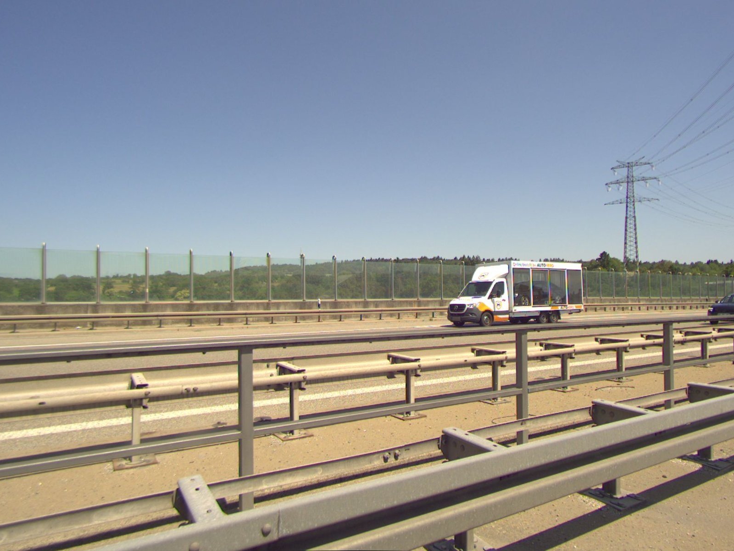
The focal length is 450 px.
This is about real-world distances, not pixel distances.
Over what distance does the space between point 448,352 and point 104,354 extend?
348 inches

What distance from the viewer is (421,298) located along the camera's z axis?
29420 millimetres

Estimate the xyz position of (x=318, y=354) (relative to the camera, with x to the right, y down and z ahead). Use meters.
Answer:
(-1.11, 1.75, 10.33)

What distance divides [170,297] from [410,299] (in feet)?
46.7

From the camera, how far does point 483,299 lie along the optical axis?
21.6m

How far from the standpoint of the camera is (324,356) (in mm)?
10285

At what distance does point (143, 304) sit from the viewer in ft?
68.1

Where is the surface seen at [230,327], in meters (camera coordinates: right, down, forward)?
(-6.07, 2.21, 19.81)

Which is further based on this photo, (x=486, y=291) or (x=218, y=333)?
(x=486, y=291)

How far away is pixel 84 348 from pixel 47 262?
378 inches

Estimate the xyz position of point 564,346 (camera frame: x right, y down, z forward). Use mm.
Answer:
(2650, 919, 6134)

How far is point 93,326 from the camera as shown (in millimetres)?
18892

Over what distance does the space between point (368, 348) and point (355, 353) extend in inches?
32.1

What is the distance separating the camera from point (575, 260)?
80.0 feet

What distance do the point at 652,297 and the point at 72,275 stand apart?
1882 inches

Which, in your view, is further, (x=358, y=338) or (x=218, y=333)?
(x=218, y=333)

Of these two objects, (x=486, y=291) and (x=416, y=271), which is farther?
(x=416, y=271)

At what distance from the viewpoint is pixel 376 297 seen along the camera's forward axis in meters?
27.7

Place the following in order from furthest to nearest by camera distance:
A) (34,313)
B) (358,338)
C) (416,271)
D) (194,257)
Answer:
(416,271) > (194,257) > (34,313) > (358,338)

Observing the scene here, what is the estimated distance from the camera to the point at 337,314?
1023 inches

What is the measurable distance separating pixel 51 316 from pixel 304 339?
1126 centimetres

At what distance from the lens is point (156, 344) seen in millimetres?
12869

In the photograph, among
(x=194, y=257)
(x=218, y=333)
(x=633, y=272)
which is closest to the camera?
(x=218, y=333)
